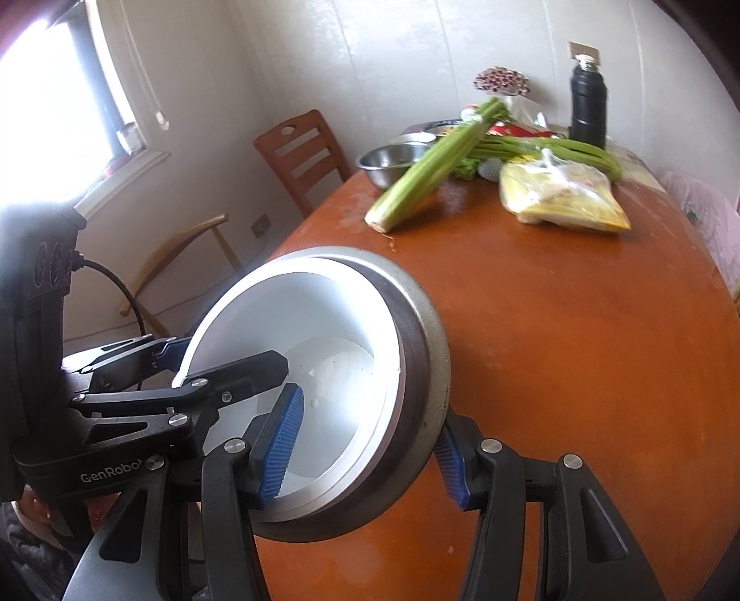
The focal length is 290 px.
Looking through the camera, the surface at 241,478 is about 6.4 cm away.
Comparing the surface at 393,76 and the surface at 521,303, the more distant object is the surface at 393,76.
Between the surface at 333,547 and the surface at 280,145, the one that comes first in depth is the surface at 333,547.
